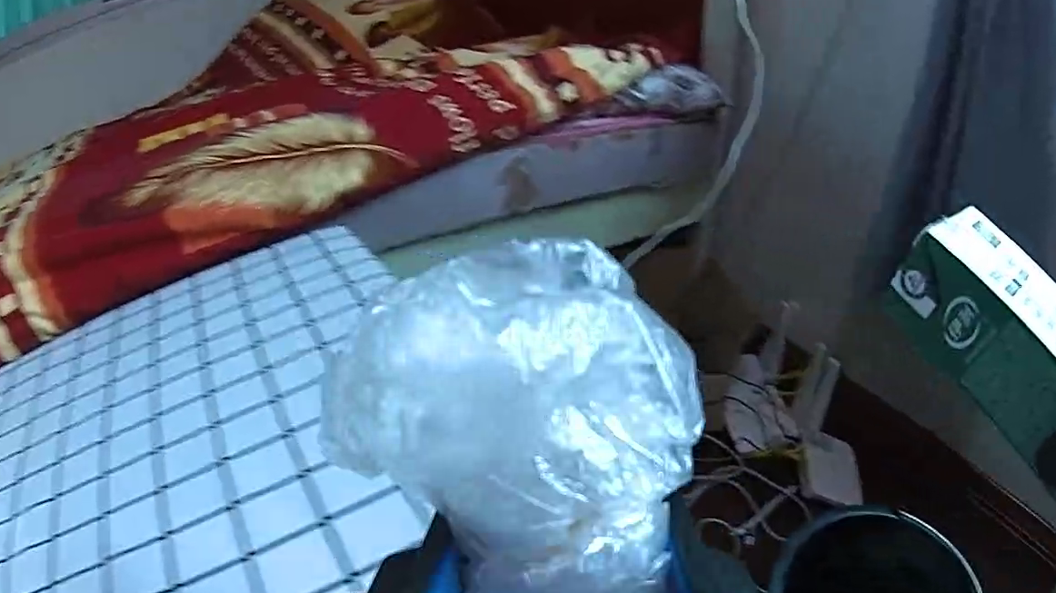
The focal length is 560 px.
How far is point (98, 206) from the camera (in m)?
0.440
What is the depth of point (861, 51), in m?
0.670
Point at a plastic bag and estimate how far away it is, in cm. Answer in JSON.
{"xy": [512, 383], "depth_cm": 8.6}
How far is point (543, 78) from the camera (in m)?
0.705
